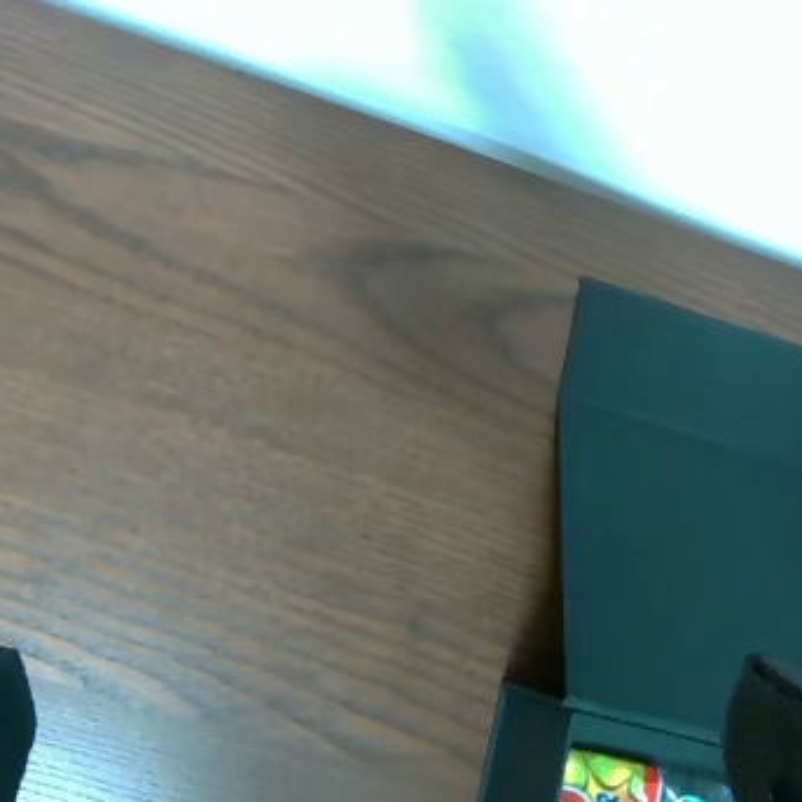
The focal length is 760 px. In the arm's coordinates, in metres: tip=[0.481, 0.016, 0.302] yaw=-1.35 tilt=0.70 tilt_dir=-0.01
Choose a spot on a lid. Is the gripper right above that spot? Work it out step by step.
Lid: pixel (718, 538)
Where the gripper would land: (253, 617)
Error right in the image ≈ 0.246 m
Error up in the image ≈ 0.043 m
Image right, in the arm's axes = (cos(yaw), sin(yaw)) = (cos(-1.35), sin(-1.35)) = (0.219, -0.976)
Image up, in the arm's axes = (-sin(yaw), cos(yaw)) = (0.976, 0.219)
Move = error right * image right + error up * image up = 0.246 * (0.219, -0.976) + 0.043 * (0.976, 0.219) = (0.096, -0.231) m
Goal = tip + move = (0.481, 0.016) + (0.096, -0.231) = (0.577, -0.215) m
Distance to move = sqrt(0.096^2 + (-0.231)^2) = 0.250 m
Lined up (within 0.02 m)? 0.250 >= 0.02, so no
